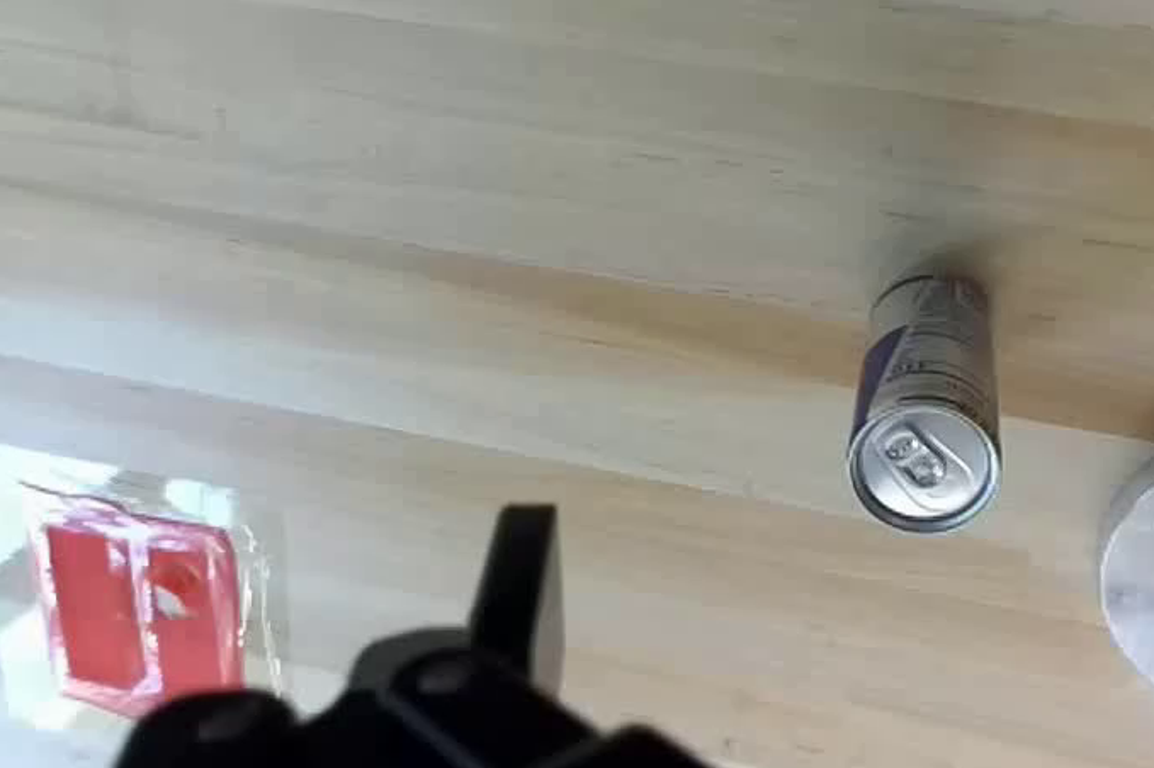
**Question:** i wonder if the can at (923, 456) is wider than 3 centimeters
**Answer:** yes

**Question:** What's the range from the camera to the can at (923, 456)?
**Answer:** around 0.441 meters

